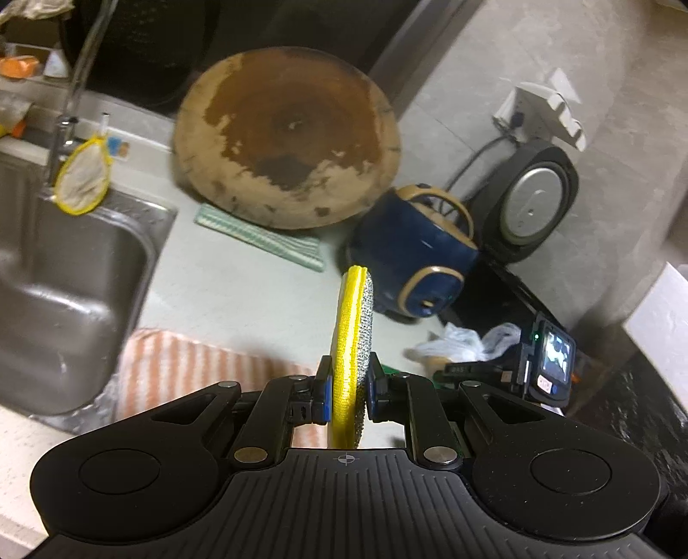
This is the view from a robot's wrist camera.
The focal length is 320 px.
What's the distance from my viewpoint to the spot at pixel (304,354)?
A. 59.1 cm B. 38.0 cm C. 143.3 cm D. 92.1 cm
B.

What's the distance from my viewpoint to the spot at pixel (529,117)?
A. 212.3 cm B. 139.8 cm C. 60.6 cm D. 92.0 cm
C.

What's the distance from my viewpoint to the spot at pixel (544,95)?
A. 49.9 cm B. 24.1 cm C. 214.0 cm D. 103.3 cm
A.

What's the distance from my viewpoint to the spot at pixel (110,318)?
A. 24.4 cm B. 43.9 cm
B.

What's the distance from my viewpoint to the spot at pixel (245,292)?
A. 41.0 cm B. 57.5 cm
A.

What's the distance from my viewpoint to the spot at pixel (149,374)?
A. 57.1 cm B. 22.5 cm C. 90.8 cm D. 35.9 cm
B.

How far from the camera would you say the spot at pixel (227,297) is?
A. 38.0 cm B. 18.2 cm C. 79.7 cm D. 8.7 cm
A.

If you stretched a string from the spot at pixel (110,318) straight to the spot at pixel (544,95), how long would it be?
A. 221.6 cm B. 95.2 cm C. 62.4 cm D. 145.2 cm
B.

